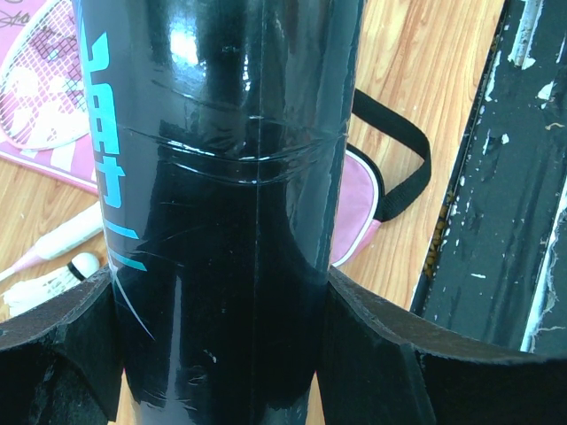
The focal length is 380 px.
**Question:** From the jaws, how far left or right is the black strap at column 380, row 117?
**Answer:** right: 0.127 meters

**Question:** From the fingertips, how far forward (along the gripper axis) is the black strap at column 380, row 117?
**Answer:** approx. 0.180 meters

